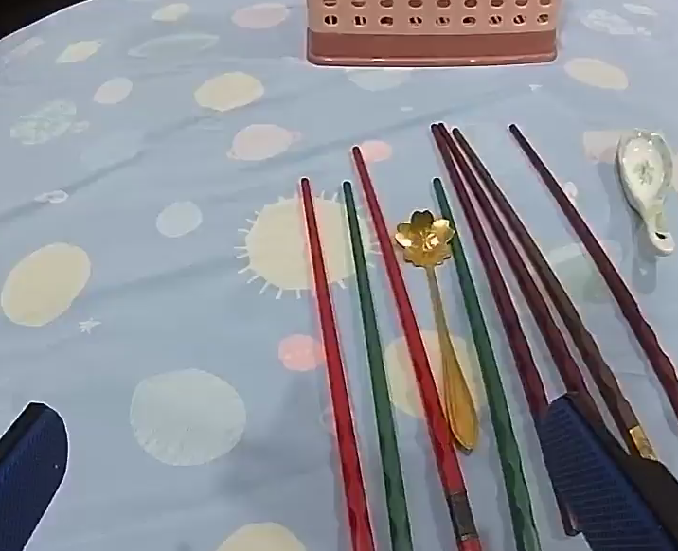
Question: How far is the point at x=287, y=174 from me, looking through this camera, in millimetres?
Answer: 321

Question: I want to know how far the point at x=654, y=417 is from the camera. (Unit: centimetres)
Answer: 22.0

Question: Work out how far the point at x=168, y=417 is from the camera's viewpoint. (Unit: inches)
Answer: 9.2

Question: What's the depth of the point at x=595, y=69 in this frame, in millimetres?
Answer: 380

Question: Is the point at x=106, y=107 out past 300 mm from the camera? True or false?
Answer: true

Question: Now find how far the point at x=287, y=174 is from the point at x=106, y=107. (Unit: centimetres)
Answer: 15.7

